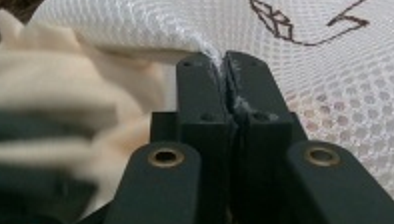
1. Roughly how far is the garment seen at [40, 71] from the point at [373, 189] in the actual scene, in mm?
Looks like 102 millimeters.
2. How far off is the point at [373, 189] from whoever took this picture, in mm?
Roughly 66 millimeters from the viewpoint.
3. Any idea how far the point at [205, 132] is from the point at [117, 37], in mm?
Roughly 77 millimeters.
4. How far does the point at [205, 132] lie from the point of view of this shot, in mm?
It's 82 millimeters away.
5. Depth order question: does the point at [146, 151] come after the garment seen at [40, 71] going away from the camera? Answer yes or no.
no
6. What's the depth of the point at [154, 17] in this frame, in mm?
146 millimeters.
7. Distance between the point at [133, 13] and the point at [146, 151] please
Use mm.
roughly 82 millimeters
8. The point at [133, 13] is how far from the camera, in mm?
Approximately 146 millimeters.
